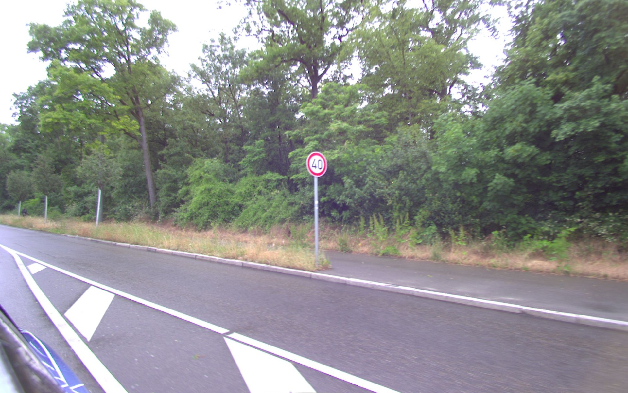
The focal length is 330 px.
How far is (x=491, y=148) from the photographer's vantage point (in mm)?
10806

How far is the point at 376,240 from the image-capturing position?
1191cm

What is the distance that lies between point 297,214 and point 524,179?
9.51 metres

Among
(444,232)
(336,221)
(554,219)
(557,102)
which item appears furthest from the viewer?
(336,221)

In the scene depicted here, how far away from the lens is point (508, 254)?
30.3ft

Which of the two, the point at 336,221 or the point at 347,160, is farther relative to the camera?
the point at 336,221

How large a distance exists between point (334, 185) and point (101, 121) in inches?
795

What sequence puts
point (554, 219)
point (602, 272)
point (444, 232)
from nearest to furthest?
point (602, 272) < point (554, 219) < point (444, 232)

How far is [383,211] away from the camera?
42.0 ft

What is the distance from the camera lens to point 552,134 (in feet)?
31.5

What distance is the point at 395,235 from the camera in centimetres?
1236

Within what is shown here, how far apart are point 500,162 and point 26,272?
1313cm

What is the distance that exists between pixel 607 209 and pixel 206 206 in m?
18.0

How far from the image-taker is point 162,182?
26.5 m

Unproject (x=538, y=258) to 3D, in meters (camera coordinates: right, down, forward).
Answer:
(6.46, 1.72, 9.18)

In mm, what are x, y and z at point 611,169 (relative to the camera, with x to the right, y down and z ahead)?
(7951, -659, 8583)

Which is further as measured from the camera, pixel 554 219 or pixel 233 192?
pixel 233 192

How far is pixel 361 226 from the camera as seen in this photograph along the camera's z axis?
42.9 feet

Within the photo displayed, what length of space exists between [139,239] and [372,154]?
389 inches

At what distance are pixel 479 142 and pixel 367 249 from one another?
5.10m

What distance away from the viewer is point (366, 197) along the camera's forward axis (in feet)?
41.4

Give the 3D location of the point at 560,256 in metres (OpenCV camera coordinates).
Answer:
(6.24, 1.48, 8.09)

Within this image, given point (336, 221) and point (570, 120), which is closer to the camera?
point (570, 120)
